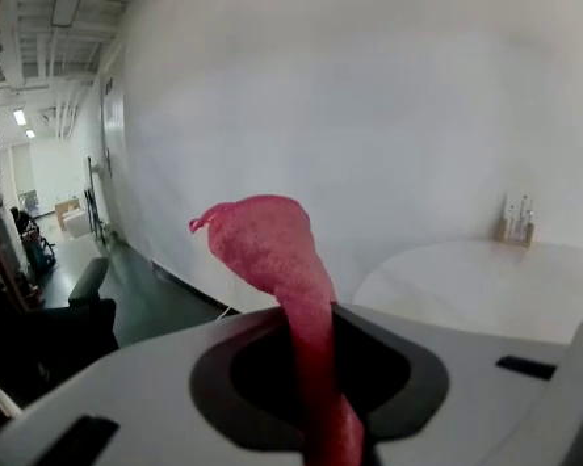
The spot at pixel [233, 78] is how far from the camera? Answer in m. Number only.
0.62
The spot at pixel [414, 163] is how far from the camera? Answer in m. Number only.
0.44
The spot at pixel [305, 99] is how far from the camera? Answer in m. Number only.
0.52
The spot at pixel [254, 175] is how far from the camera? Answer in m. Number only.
0.72
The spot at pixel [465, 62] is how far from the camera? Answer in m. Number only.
0.27
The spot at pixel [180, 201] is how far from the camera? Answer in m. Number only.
1.05
